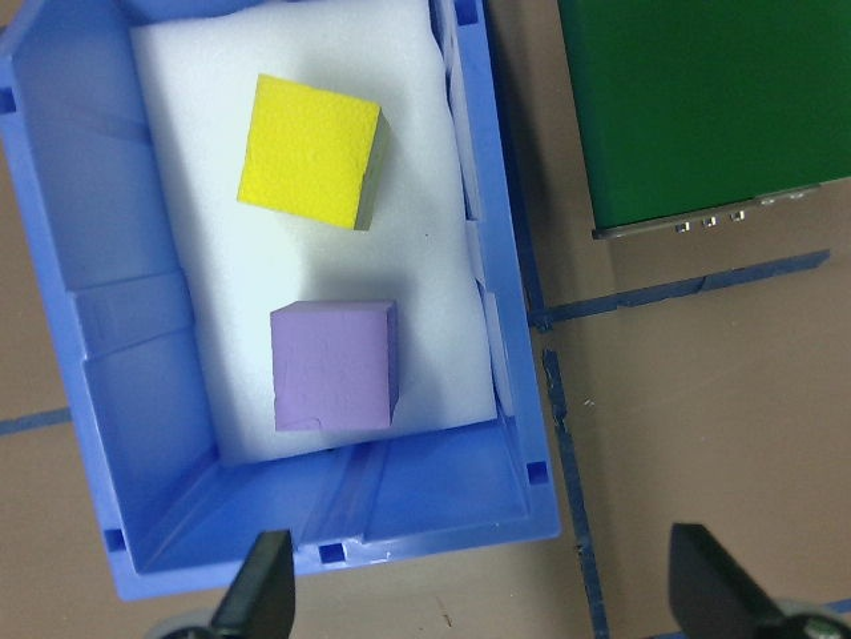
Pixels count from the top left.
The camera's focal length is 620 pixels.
Looking at the picture, what's the actual width of the yellow block at (x=309, y=148) in cm? No need to be exact. Don't use digits.
six centimetres
I want to know how far the yellow block at (x=309, y=148) is from the purple block at (x=334, y=364). Give it in cm. No need to be exact. Don't use digits.
eleven centimetres
distance camera the yellow block at (x=309, y=148)
Give it in cm. No need to be exact. Don't use digits.
thirty centimetres
